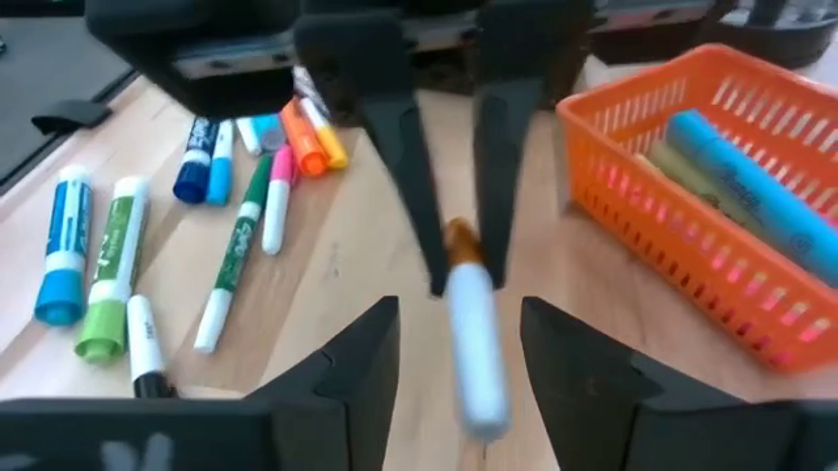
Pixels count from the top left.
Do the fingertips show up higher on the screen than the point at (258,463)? Yes.
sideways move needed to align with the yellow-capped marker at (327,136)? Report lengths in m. Probably 0.072 m to the left.
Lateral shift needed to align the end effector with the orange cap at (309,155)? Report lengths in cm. About 7.9 cm to the left, I think.
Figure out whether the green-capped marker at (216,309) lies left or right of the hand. It's left for the green-capped marker at (216,309).
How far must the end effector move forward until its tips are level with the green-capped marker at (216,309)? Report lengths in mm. 80 mm or so.
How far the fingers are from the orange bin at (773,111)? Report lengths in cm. That's about 21.7 cm.
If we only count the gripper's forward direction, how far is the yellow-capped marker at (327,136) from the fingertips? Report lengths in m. 0.188 m in the pointing direction.
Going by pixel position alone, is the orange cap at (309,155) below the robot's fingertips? No.
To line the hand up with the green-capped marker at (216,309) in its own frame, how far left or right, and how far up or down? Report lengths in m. Go 0.107 m to the left and 0.047 m down.
